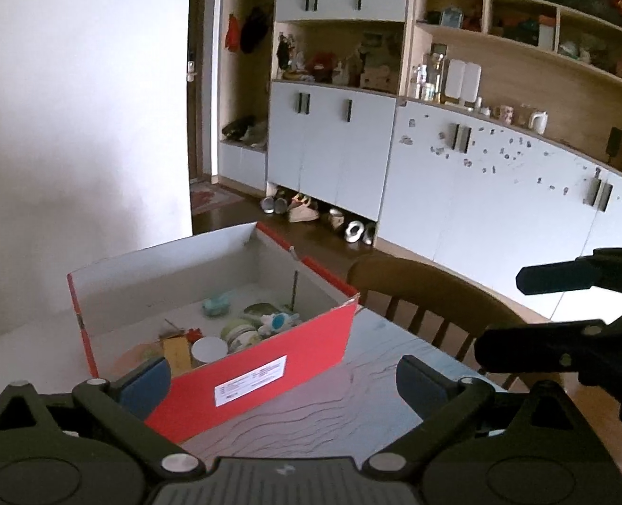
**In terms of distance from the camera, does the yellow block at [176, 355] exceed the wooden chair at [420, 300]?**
no

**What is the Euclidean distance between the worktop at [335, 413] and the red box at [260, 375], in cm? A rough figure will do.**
Straight line: 10cm.

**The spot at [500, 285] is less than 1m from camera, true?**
no

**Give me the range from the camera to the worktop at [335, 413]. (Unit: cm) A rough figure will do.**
36cm or so.

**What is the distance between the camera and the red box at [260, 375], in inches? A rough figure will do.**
The red box at [260, 375] sits about 13in away.

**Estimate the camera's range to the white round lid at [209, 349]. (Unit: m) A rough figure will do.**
The white round lid at [209, 349] sits about 0.33m away.

